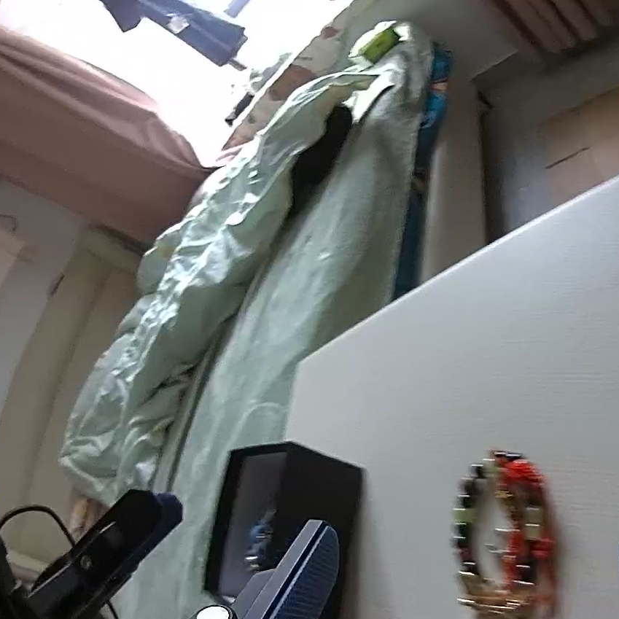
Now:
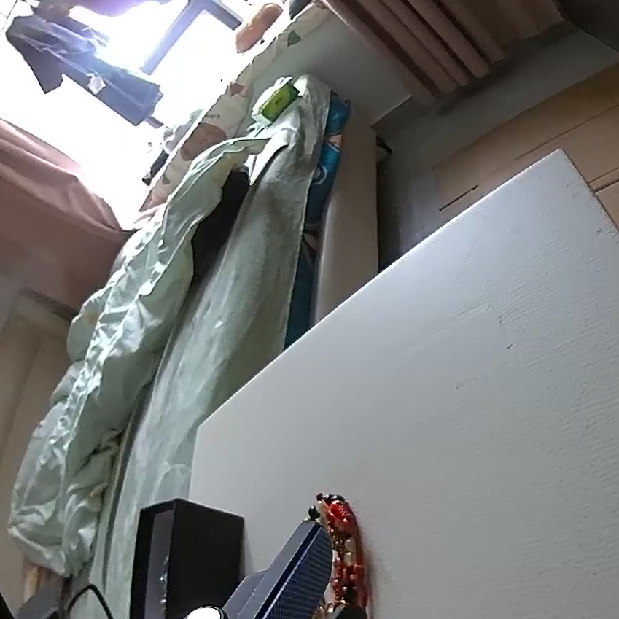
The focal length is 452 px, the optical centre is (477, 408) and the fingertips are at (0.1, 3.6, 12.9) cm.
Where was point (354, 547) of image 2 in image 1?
[542, 518]
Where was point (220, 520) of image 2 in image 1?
[336, 469]
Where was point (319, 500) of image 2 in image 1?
[493, 457]
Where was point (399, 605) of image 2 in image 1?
[591, 591]
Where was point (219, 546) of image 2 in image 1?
[333, 499]
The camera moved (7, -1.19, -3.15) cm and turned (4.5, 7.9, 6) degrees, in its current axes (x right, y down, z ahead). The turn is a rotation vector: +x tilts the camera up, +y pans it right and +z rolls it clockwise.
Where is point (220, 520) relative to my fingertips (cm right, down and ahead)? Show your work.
Match in image 1: (336, 469)
Lens distortion: too large to triangulate
Estimated depth ≈ 28.3 cm
Right of the camera ≈ -18.8 cm
Down from the camera ≈ 8.1 cm
From the fingertips = (right, down, depth) - fingertips = (-18.8, 8.1, 28.3) - (0.1, 3.6, 12.9) = (-18.9, 4.5, 15.4) cm
If I closed now, would that point be between the fingertips? no
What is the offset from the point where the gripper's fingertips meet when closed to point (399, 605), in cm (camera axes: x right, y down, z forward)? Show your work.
Match in image 1: (591, 591)
Lens distortion: too large to triangulate
Estimated depth ≈ 19.2 cm
Right of the camera ≈ -3.6 cm
Down from the camera ≈ 9.1 cm
From the fingertips = (right, down, depth) - fingertips = (-3.6, 9.1, 19.2) - (0.1, 3.6, 12.9) = (-3.7, 5.5, 6.3) cm
If I closed now, would that point be between the fingertips? no
